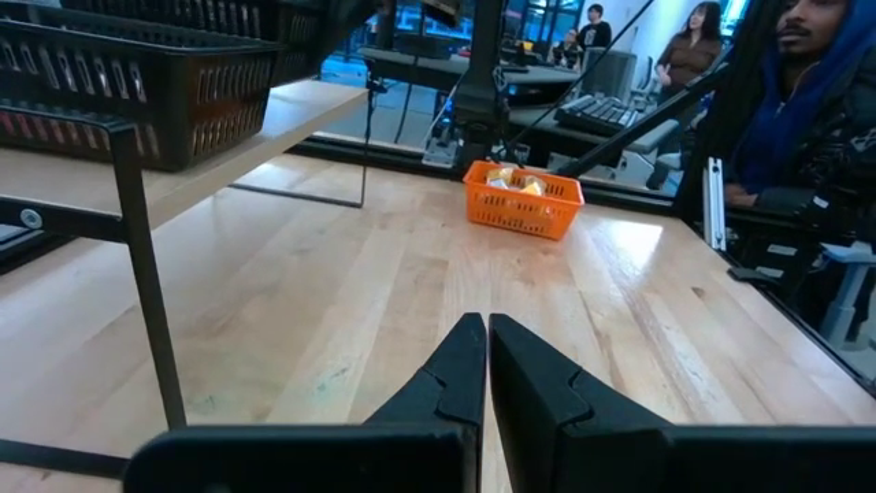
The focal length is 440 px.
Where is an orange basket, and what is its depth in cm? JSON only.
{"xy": [509, 210], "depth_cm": 57.5}
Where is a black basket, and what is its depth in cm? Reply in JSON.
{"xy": [162, 76], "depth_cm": 17.5}
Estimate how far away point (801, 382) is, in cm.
38.0
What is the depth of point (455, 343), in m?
0.087
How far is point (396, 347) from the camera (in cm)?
35.1
